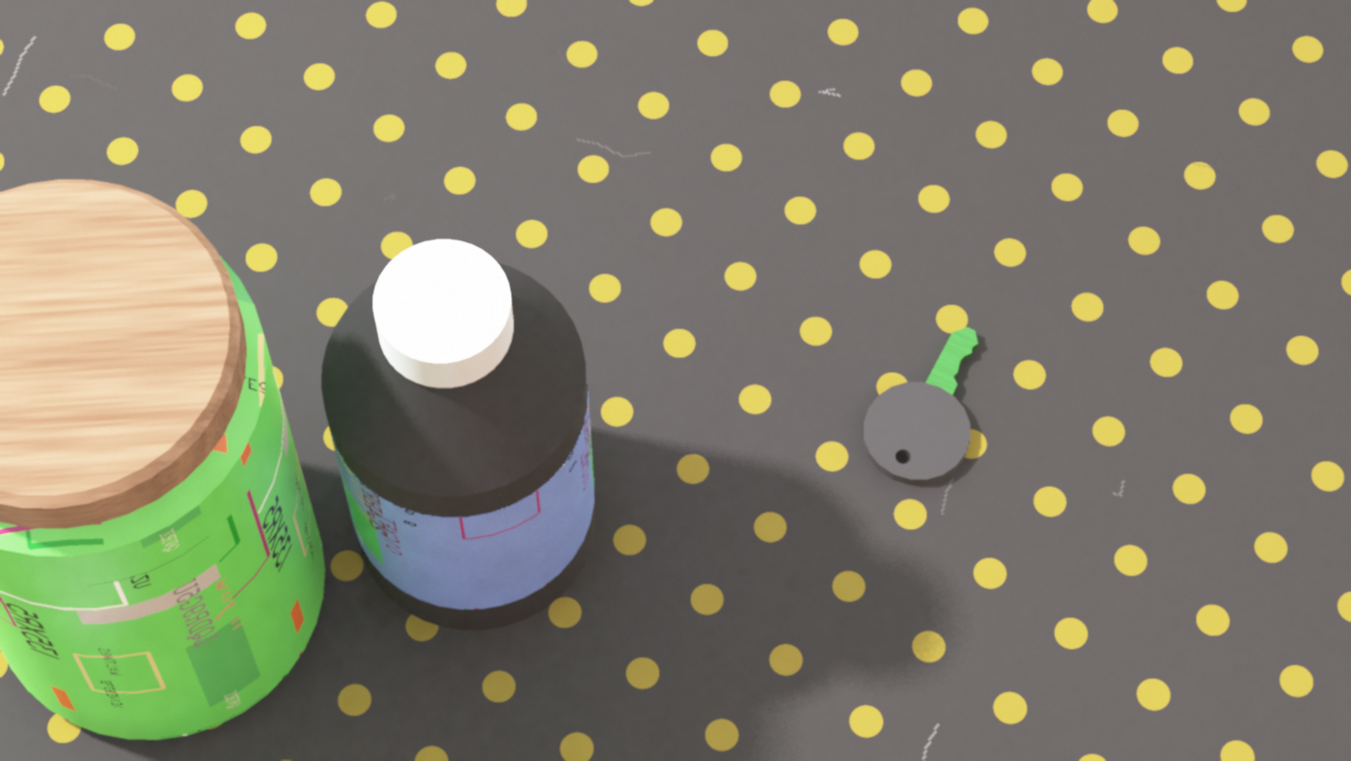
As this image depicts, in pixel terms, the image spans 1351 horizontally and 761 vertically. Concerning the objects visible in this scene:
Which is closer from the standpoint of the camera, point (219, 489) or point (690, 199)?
point (219, 489)

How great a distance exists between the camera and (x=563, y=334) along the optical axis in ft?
2.35

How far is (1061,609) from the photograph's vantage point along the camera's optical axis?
78.5 centimetres

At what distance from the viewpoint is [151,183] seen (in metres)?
0.84

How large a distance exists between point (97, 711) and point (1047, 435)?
0.25 metres

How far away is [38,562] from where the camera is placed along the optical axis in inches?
25.98

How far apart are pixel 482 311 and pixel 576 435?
0.167ft

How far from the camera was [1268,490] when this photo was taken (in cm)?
79.9

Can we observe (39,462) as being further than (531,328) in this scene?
No

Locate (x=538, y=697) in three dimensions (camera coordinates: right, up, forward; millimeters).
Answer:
(-34, -79, 776)

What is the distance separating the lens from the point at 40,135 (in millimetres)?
844

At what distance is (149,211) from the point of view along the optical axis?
0.67m

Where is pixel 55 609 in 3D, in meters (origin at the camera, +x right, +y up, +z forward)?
(-0.136, -0.050, 0.686)

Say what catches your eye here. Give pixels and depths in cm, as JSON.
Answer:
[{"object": "jar", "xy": [142, 470], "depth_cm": 64.3}]

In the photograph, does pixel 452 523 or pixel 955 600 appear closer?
pixel 452 523

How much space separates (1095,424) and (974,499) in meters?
0.04

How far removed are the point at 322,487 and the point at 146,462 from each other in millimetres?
158

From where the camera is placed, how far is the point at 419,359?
67.8cm
